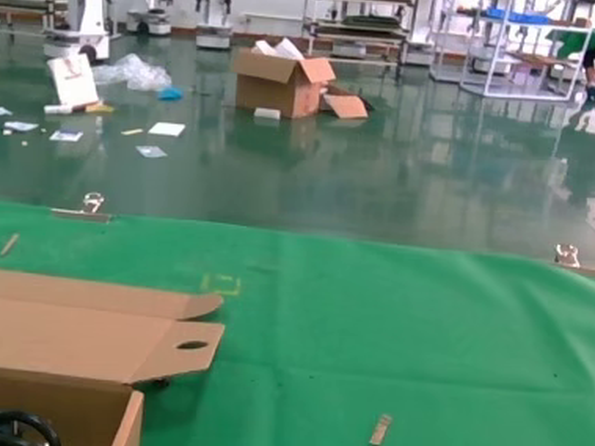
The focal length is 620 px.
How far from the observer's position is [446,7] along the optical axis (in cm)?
567.9

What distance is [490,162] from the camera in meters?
3.929

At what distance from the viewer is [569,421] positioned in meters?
0.480

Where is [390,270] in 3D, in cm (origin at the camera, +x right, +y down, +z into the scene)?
(10.1, 5.3, 68.6)

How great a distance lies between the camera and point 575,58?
537.3 centimetres

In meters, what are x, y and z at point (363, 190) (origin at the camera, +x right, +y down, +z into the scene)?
(0.334, -0.165, 3.224)

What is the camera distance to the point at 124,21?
6126 millimetres

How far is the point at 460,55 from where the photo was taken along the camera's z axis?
5.761 metres

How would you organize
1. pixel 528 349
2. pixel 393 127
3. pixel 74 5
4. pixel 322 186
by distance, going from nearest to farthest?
pixel 528 349 < pixel 322 186 < pixel 393 127 < pixel 74 5

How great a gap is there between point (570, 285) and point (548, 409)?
244mm

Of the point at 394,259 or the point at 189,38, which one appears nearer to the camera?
the point at 394,259

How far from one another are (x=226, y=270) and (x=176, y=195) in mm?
2276

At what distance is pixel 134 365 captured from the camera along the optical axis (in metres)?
0.410

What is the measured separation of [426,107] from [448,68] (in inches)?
42.09

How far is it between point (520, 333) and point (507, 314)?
1.27 inches

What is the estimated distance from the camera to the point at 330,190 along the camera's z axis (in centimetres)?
316.7

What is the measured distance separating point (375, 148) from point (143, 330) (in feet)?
11.375

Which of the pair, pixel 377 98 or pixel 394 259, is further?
pixel 377 98

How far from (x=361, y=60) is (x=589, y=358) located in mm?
5675

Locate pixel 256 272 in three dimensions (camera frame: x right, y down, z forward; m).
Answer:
(-0.044, 0.053, 0.652)

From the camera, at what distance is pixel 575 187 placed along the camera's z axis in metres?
3.698

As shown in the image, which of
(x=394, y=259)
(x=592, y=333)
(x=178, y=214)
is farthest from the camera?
(x=178, y=214)

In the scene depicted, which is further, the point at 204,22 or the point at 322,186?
the point at 204,22
